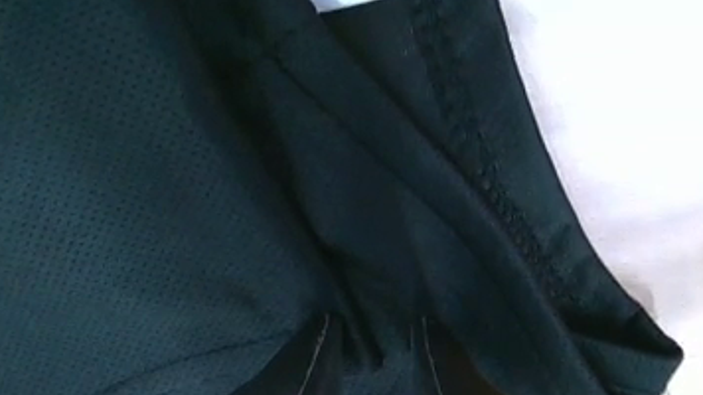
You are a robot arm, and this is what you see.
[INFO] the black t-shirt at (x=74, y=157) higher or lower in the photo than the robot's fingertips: higher
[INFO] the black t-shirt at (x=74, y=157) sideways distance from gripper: 5 cm left
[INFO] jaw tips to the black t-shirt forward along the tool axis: 1 cm
